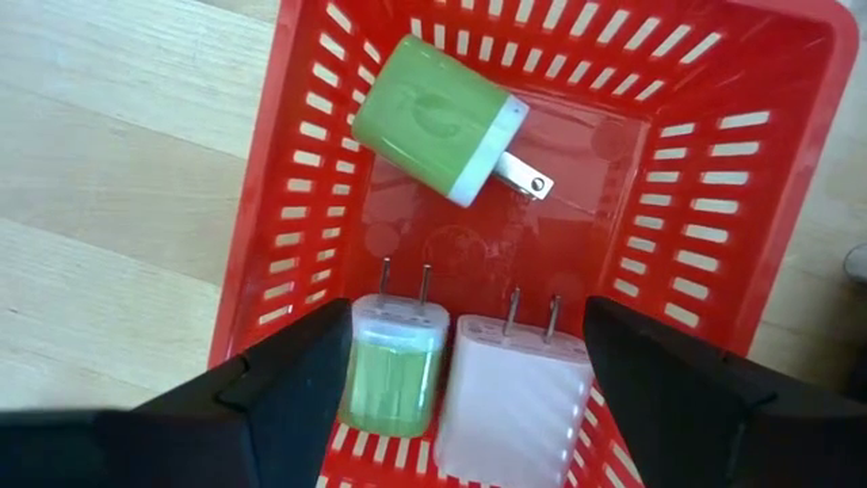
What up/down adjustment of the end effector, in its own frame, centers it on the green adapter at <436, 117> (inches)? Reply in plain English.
The up/down move of the end effector in its own frame that lines it up with the green adapter at <436, 117> is 1.8 inches up.
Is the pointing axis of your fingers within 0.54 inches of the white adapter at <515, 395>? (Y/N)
N
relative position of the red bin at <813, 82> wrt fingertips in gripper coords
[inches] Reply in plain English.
Move 2.5 inches to the right, 2.2 inches up and 0.2 inches back.
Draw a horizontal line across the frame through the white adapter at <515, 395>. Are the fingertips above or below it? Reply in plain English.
The fingertips appear above the white adapter at <515, 395> in the frame.
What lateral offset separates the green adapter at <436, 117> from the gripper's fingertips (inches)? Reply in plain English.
About 0.4 inches to the left.
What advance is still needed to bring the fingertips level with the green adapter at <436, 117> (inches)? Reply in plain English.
Still 0.7 inches.
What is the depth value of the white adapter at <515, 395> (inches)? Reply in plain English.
Close to 4.7 inches.
